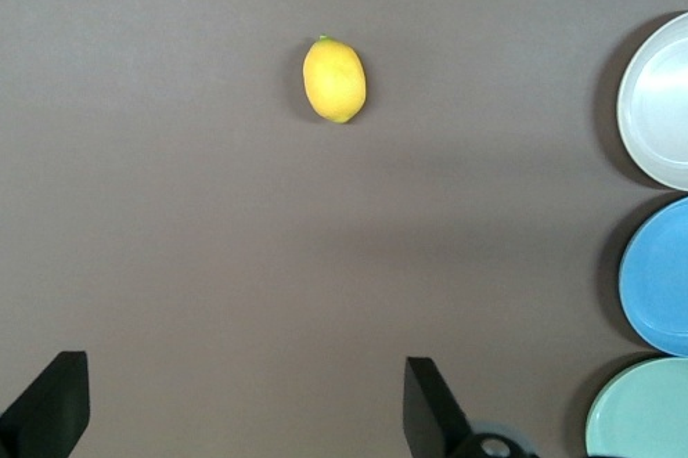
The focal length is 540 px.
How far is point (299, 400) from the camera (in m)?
0.662
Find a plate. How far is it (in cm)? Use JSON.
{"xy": [669, 92], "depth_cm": 58.5}
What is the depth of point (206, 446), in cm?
67.4
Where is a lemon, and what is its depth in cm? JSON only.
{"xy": [334, 69], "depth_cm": 54.3}
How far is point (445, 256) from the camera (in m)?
0.630
